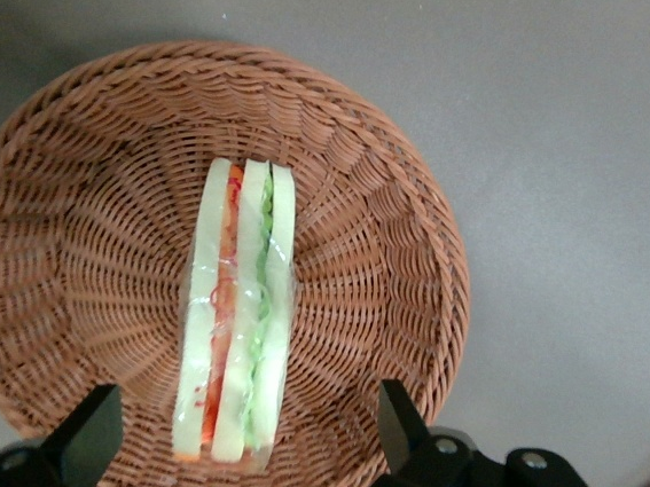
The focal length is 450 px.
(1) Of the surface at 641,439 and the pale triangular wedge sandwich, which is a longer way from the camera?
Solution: The surface at 641,439 is further.
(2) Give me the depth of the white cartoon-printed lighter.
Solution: I can't spot any white cartoon-printed lighter.
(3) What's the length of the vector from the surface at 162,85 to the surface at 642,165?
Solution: It comes to 11.6 inches.
